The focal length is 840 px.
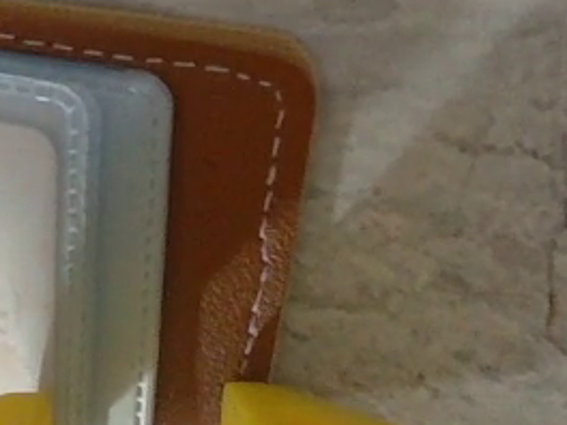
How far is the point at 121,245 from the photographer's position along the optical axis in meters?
0.09

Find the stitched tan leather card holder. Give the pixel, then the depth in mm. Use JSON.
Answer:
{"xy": [239, 157], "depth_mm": 83}

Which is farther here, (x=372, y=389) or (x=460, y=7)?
(x=372, y=389)

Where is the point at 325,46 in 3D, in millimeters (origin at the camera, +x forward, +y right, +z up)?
(79, 4, 16)

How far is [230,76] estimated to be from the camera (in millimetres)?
80

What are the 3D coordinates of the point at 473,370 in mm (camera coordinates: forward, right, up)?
(93, 19, -16)

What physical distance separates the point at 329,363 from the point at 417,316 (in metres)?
0.01

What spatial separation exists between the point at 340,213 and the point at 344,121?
10mm

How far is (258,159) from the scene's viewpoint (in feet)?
0.27

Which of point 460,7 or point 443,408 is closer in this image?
point 460,7

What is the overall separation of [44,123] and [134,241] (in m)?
0.01

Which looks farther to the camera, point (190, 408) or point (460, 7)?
point (190, 408)

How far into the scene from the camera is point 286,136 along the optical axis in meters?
0.08

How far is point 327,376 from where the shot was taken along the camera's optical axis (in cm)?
9.7

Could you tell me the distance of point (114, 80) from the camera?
7.9cm

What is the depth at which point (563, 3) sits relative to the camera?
2.93 inches

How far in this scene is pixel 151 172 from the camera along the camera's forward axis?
8.2 centimetres
